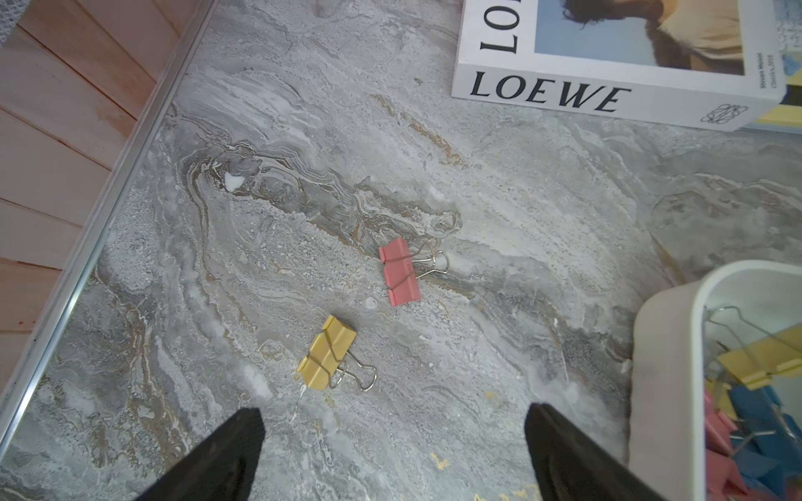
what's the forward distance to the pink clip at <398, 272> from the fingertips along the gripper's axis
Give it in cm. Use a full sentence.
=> Measured along the approach axis, the fingertips are short of the pink clip at <398, 272> by 14.3 centimeters.
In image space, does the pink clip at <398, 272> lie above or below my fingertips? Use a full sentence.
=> The pink clip at <398, 272> appears above the fingertips in the photo.
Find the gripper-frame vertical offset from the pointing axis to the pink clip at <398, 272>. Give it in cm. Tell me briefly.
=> It's 3.1 centimeters down in the gripper's frame.
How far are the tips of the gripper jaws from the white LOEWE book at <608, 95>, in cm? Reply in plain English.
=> Straight-line range from the fingertips to the white LOEWE book at <608, 95>: 31.0 centimeters.
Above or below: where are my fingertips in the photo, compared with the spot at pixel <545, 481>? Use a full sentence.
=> In the photo, the fingertips are above the spot at pixel <545, 481>.
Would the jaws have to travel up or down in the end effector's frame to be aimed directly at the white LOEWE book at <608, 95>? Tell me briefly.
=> Go up.
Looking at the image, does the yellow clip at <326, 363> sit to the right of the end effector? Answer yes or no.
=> No
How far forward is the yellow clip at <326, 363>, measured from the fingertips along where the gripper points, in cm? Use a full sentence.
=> In the gripper's forward direction, the gap from the tips to the yellow clip at <326, 363> measures 9.8 centimeters.
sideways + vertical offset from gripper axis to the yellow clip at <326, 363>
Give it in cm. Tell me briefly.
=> The gripper should go 5.2 centimeters left and 8.0 centimeters down.
